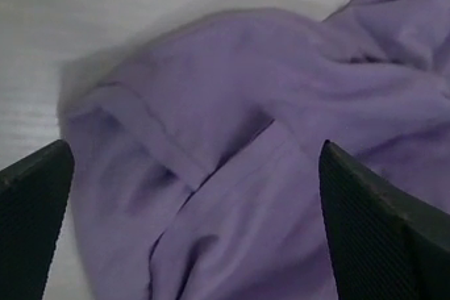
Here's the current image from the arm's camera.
fingers to the lavender cloth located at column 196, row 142 forward along the gripper's pointing direction (m)	0.062
